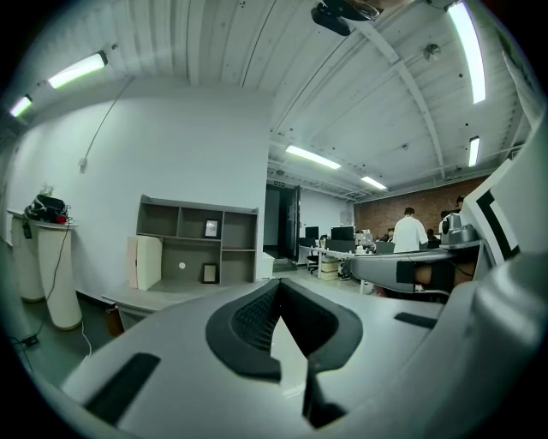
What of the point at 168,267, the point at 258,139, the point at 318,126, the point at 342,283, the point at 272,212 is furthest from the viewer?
the point at 272,212

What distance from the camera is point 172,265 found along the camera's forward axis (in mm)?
802

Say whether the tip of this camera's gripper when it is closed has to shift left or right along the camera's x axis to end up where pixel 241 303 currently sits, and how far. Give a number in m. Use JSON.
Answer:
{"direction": "left", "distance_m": 0.028}

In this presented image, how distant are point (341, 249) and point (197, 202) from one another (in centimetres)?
264.7

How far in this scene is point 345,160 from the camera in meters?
2.73

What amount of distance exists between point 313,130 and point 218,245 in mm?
2252

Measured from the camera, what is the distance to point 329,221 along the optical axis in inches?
176.65

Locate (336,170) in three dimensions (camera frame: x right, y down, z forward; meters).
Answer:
(1.635, -1.271, 3.158)

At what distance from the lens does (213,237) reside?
0.91 meters

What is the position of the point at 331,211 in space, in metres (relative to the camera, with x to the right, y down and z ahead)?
(2.084, -0.239, 4.580)

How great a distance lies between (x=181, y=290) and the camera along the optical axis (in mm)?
667

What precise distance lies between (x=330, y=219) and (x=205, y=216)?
4.38 metres

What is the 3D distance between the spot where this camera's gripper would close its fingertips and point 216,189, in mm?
1033

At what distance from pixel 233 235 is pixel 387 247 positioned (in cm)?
221.9

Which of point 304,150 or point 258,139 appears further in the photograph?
point 304,150

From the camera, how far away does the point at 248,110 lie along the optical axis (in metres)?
1.15

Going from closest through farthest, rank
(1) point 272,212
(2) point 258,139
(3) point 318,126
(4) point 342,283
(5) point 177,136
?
(5) point 177,136 → (2) point 258,139 → (3) point 318,126 → (4) point 342,283 → (1) point 272,212

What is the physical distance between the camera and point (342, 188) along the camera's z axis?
3939 millimetres

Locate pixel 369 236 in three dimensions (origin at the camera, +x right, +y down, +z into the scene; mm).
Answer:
(1891, 372, 2269)

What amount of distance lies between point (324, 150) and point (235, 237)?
2522mm

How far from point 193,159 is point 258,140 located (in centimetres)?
63.9

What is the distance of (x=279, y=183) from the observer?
3400mm

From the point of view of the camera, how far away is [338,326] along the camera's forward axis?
47mm

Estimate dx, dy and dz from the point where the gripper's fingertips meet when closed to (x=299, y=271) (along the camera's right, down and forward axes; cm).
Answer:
(67.9, 150.3, 346.0)

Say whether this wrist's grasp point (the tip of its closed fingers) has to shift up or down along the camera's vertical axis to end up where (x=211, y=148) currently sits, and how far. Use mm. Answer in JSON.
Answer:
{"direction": "up", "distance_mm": 651}

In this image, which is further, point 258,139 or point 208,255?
point 258,139

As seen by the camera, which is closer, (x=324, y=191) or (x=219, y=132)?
(x=219, y=132)
